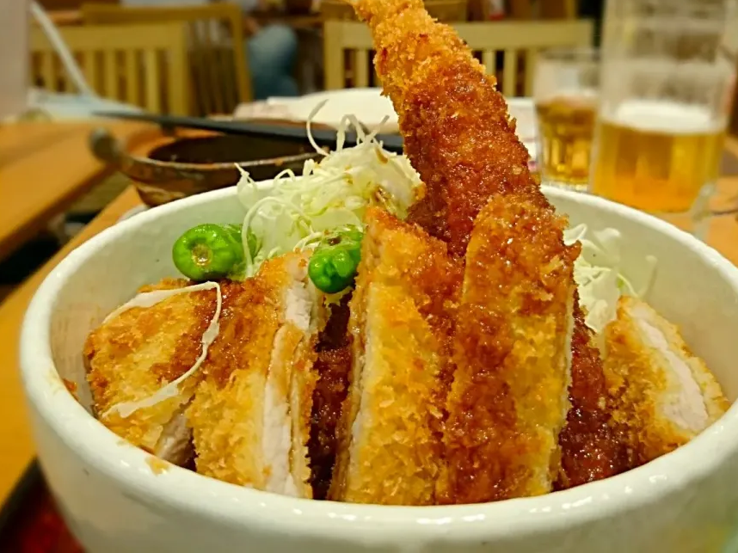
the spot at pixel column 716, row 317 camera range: 33.0 cm
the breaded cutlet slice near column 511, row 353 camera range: 28.4 cm
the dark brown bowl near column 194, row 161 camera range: 47.8 cm
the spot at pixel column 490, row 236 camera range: 29.1 cm
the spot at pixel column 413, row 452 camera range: 28.8 cm
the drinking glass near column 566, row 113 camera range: 60.4 cm
